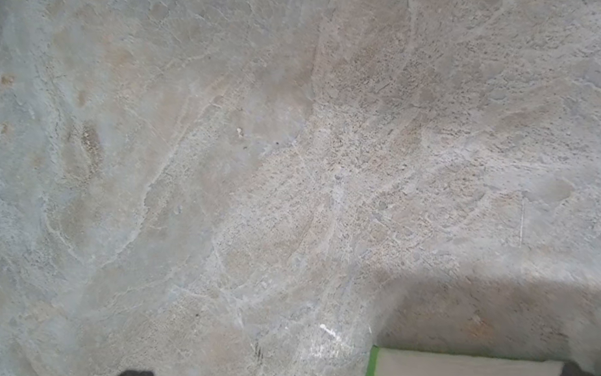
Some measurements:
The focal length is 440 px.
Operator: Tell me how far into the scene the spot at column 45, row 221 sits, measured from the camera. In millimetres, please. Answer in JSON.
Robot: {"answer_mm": 291}
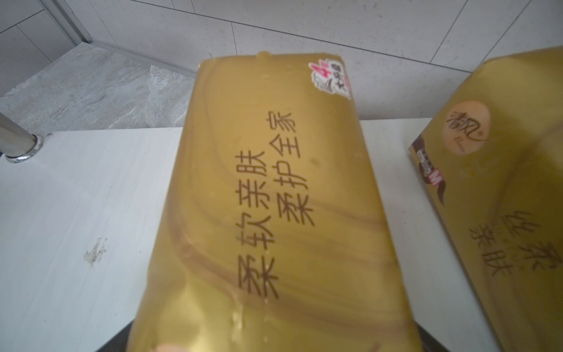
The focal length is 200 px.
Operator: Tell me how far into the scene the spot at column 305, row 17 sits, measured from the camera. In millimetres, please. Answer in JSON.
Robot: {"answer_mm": 221}
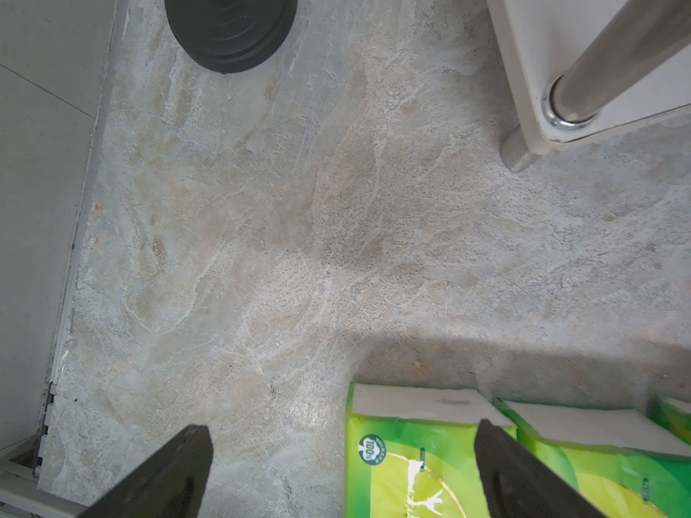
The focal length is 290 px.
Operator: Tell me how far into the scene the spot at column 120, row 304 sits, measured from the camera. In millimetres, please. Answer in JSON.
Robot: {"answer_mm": 253}
